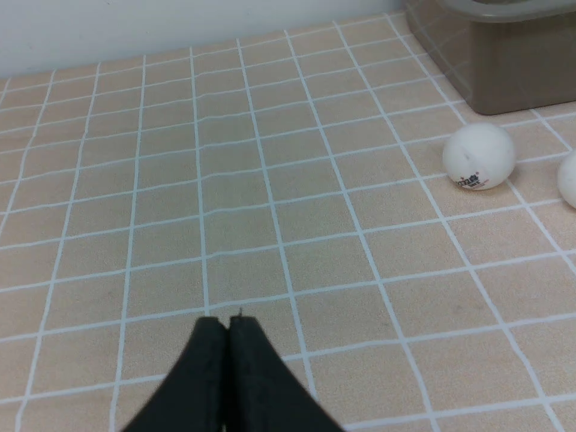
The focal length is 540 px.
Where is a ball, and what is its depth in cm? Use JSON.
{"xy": [479, 150], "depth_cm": 31.0}
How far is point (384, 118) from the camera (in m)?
0.405
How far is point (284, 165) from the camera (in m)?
0.385
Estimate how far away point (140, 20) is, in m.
0.549
